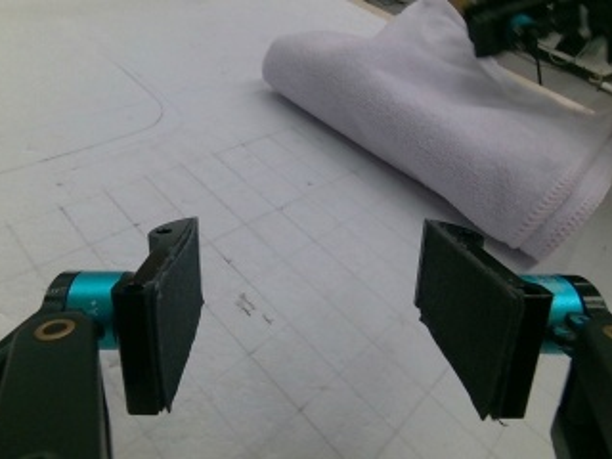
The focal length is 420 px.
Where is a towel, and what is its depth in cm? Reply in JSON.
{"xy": [519, 155], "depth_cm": 19.0}
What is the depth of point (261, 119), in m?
0.248
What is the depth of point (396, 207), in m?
0.215
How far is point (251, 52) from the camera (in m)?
0.318
